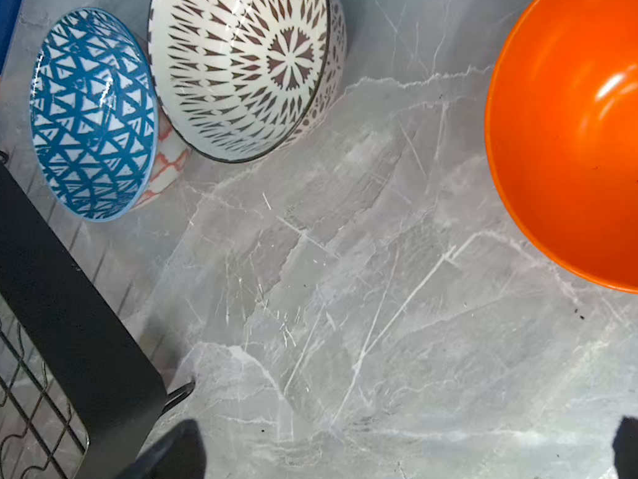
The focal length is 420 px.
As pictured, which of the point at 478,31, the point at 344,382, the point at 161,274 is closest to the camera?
the point at 478,31

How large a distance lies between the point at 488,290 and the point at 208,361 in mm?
216

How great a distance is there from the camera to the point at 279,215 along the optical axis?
11.07 inches

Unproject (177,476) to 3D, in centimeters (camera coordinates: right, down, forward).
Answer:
(-2.7, 4.4, 9.6)

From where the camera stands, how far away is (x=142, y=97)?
318mm

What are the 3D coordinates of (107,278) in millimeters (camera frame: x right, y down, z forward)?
(-166, 27, 390)

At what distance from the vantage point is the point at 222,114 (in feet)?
0.82

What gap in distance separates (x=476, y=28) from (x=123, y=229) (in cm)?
30.2

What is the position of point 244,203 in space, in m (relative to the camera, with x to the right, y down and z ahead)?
(-0.047, -0.024, 0.296)

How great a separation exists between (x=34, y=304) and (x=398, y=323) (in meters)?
0.24

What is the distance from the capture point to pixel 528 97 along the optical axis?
150mm

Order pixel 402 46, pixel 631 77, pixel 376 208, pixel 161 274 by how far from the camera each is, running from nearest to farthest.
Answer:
pixel 631 77 < pixel 402 46 < pixel 376 208 < pixel 161 274

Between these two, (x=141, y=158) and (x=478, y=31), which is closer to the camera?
(x=478, y=31)

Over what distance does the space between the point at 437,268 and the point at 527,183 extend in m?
0.08

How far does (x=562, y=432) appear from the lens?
199 mm

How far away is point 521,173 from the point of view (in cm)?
15.2

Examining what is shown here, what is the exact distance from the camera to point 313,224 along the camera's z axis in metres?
0.27

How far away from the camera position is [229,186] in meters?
0.30

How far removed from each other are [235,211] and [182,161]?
0.04 metres

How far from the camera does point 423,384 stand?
9.45 inches

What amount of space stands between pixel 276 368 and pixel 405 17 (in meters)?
0.22

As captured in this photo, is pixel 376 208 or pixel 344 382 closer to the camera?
pixel 376 208

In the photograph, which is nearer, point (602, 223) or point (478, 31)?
point (602, 223)
